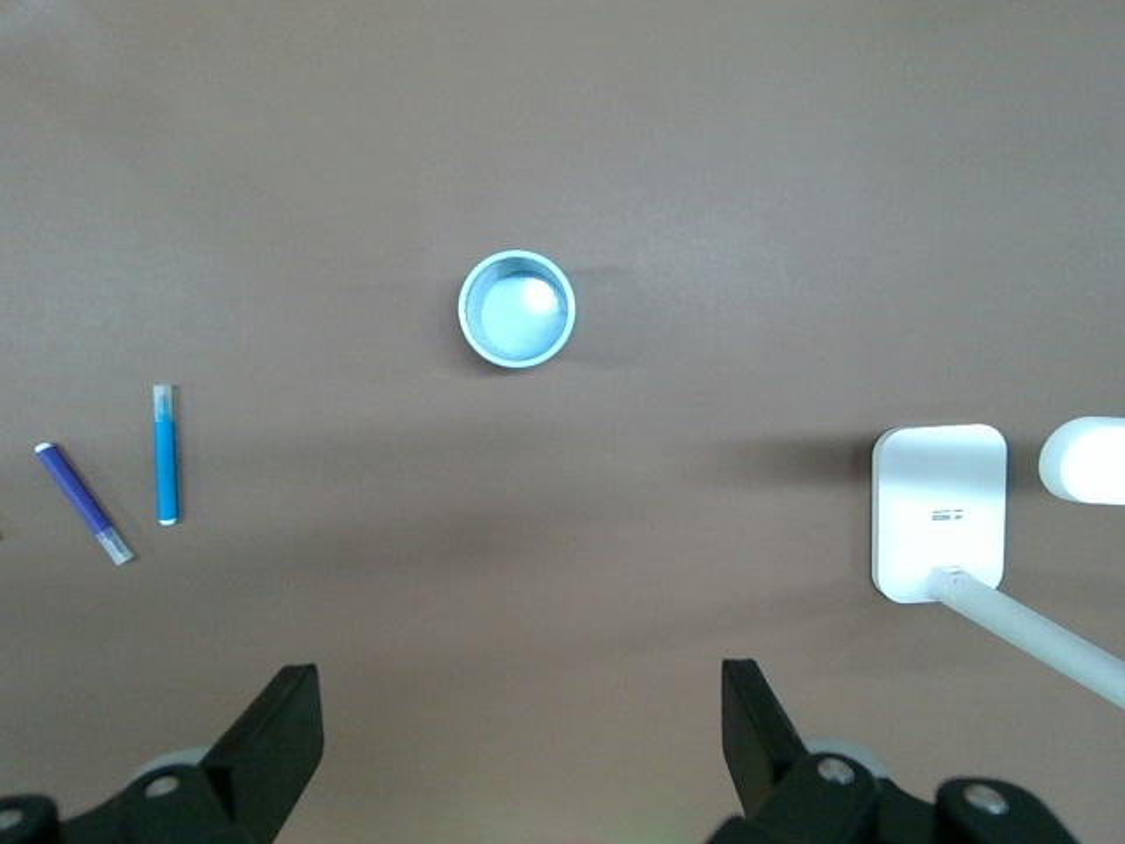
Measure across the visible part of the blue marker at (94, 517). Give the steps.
Actual size ≈ 13.1 cm
Edges: (42, 444), (126, 561)
Size in the image = √((126 - 42)² + (561 - 444)²) = 144 px
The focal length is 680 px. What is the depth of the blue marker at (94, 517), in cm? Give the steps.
Distance = focal length · actual size / size in the image = 680 · 13.1 / 144 = 61.9 cm
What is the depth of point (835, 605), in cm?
65.8
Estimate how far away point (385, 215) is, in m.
0.61
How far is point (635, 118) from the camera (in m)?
0.60
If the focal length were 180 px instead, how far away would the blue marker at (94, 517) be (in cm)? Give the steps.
Distance = focal length · actual size / size in the image = 180 · 13.1 / 144 = 16.4 cm
